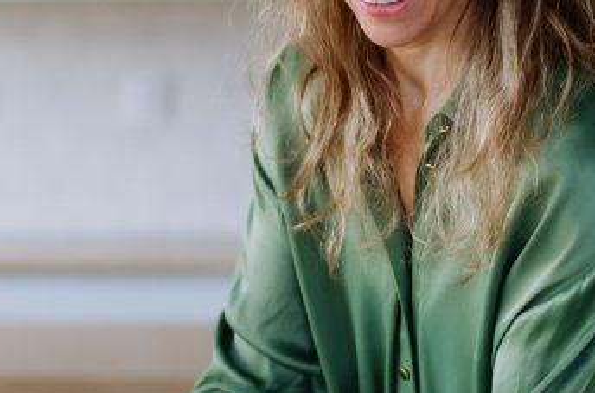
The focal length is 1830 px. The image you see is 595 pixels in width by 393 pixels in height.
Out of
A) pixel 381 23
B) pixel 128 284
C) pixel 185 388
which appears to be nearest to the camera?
pixel 381 23

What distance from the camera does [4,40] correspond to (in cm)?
525

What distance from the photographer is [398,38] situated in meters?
1.66

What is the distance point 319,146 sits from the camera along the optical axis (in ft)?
5.91

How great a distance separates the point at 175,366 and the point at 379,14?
142 cm

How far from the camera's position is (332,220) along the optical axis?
5.86ft

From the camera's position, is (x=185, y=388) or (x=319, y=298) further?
(x=185, y=388)

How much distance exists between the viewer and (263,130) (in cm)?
186

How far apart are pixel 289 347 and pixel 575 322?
394 mm

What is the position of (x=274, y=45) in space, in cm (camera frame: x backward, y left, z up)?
(-192, 2, 16)

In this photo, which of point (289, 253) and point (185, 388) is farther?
point (185, 388)

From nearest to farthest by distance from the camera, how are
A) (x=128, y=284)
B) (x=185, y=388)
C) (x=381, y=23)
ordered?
1. (x=381, y=23)
2. (x=185, y=388)
3. (x=128, y=284)

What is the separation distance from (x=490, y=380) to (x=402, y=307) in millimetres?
115

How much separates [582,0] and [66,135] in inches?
146

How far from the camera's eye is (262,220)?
6.09 ft

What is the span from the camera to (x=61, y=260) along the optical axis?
471cm

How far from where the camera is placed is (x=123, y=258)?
4.69 meters

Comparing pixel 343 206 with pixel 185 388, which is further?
pixel 185 388

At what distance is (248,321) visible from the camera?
6.11 ft

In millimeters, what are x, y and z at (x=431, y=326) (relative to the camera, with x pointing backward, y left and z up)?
(-1705, -125, -121)

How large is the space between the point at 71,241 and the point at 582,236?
12.0ft

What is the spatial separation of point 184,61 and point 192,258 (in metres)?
0.80

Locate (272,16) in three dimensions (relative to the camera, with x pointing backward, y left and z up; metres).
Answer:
(-1.91, 0.03, 0.19)
